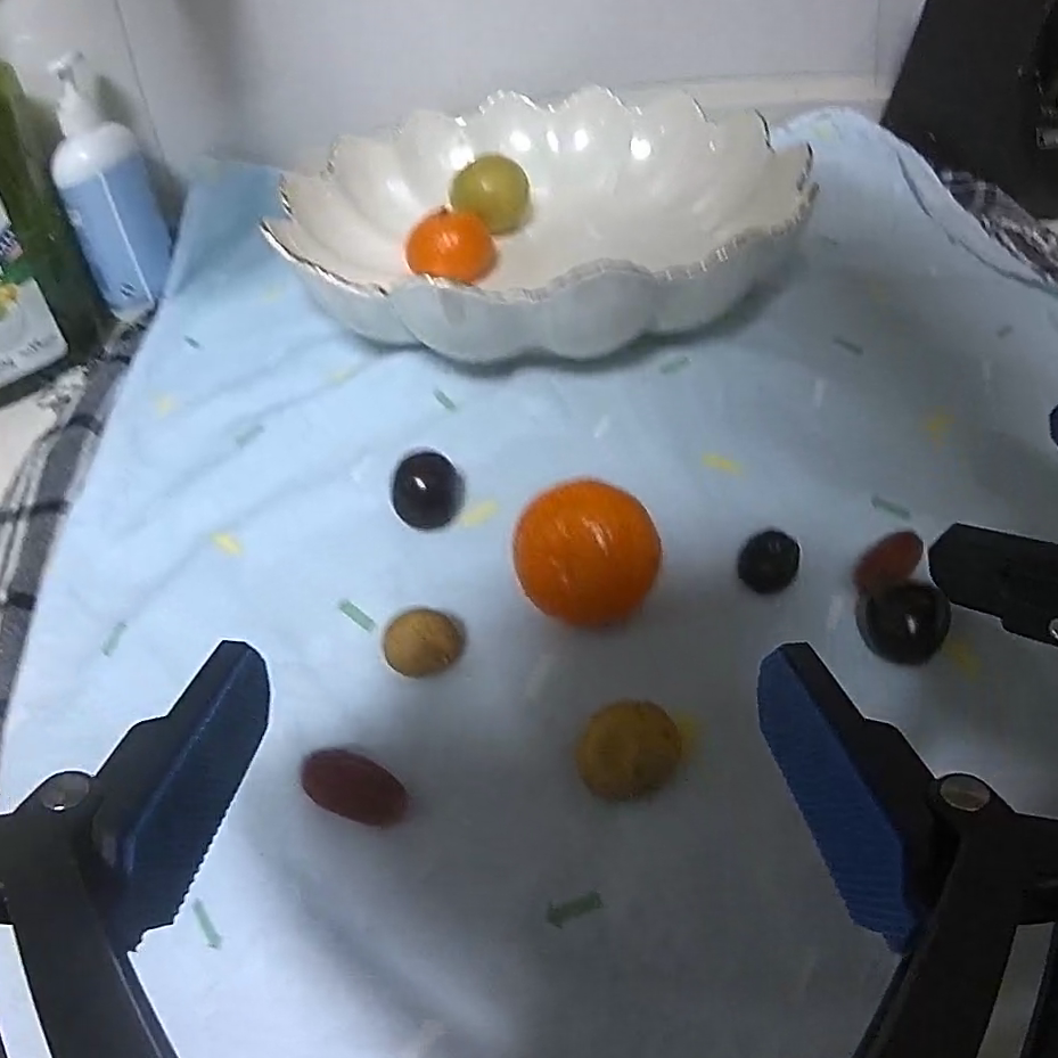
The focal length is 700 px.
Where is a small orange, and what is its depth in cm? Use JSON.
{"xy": [585, 541], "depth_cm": 19.7}
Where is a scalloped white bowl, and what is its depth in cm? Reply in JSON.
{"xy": [662, 212], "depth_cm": 39.6}
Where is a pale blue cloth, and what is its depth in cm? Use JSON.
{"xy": [390, 1003], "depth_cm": 13.3}
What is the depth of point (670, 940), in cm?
14.1
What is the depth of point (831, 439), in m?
0.258
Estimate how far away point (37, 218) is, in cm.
32.4
